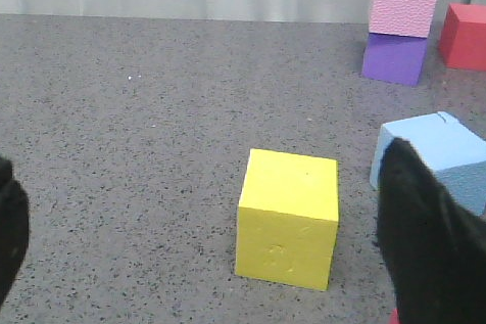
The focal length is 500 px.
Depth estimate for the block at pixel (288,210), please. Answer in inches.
About 12 in.

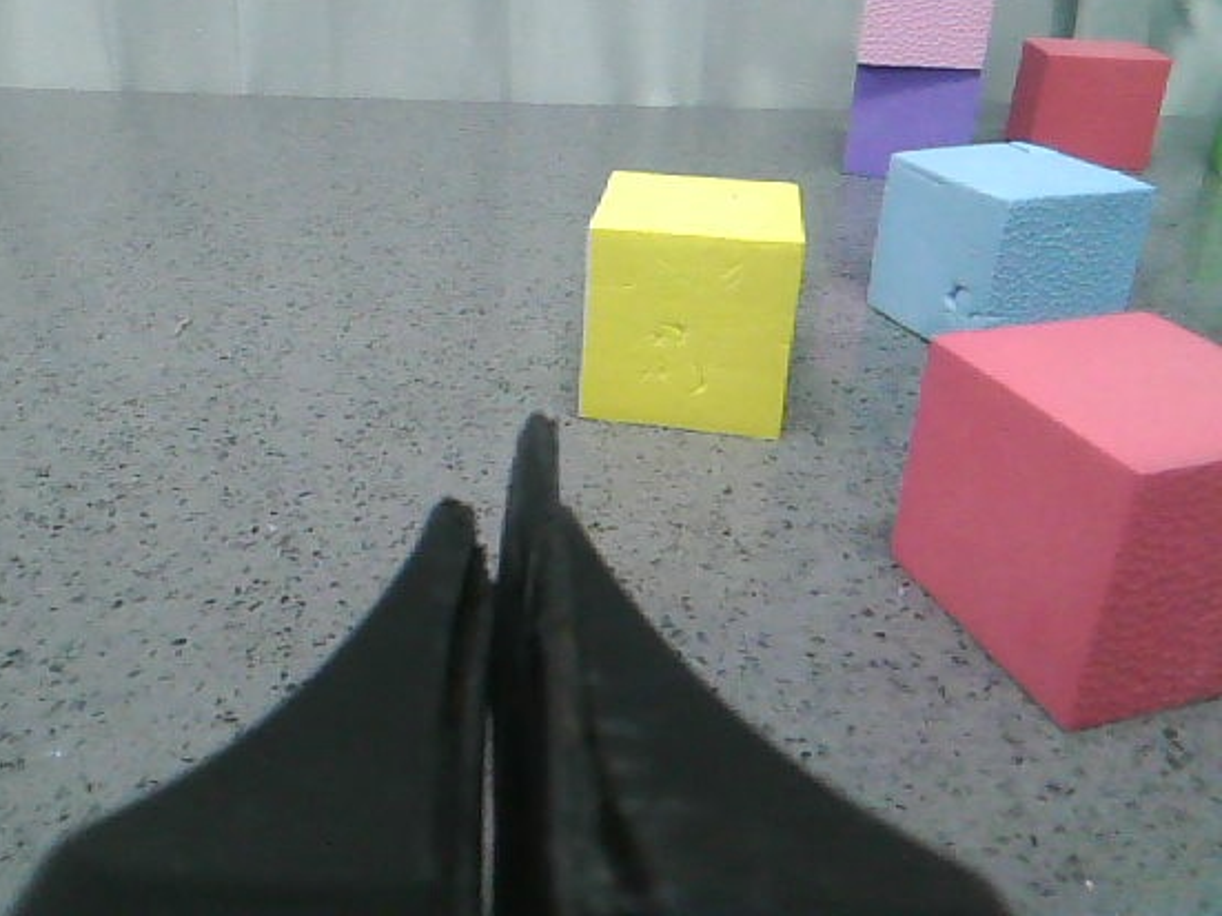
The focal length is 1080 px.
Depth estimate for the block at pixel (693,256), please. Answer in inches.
About 12 in.

